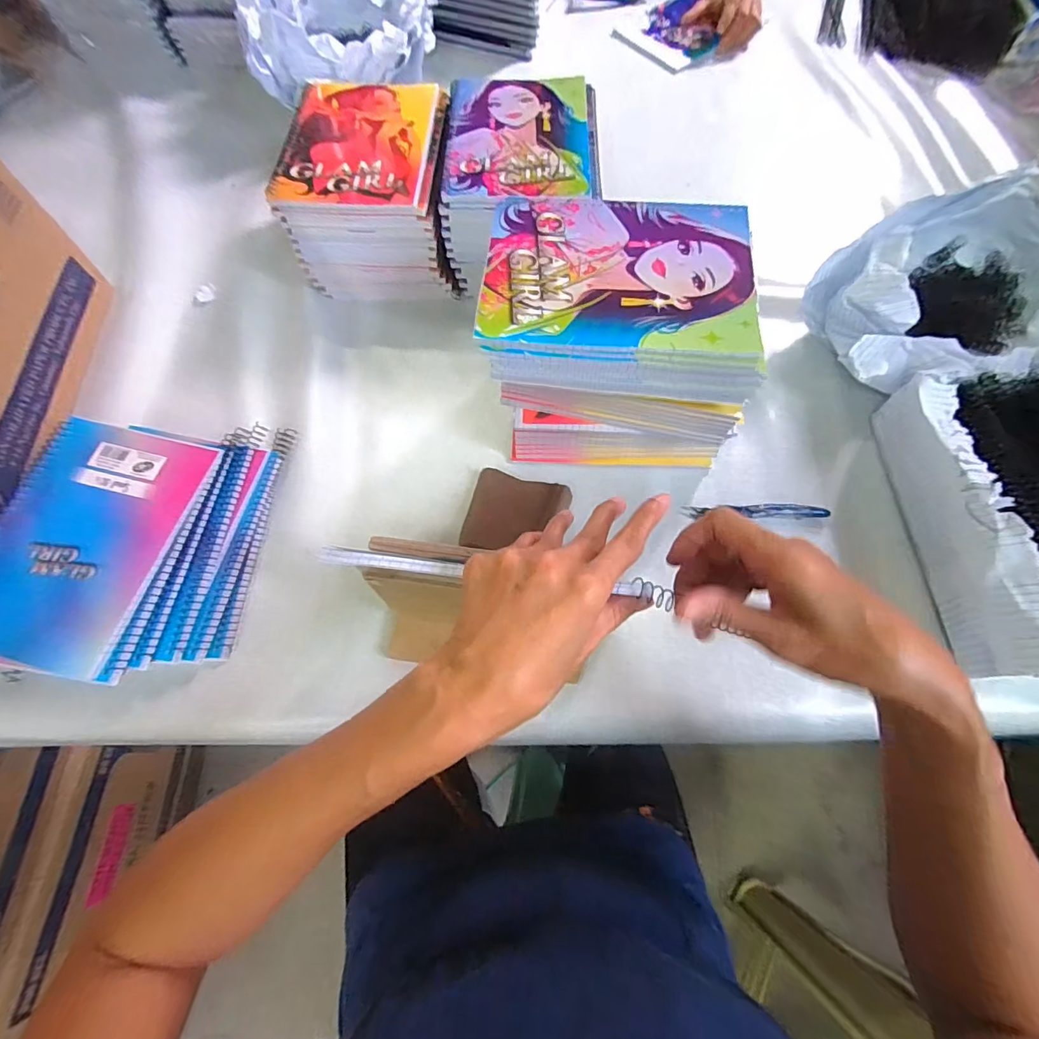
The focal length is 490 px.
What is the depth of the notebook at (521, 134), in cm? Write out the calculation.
Opposite edges: (446, 142), (594, 142)
Actual span ≈ 15.4 cm
Apparent span = 594 - 446 = 148 px
Depth = focal length * actual span / apparent span = 490 * 15.4 / 148 = 51.0 cm
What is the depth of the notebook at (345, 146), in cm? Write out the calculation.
Opposite edges: (276, 164), (433, 164)
Actual span ≈ 16.6 cm
Apparent span = 433 - 276 = 157 px
Depth = focal length * actual span / apparent span = 490 * 16.6 / 157 = 51.8 cm
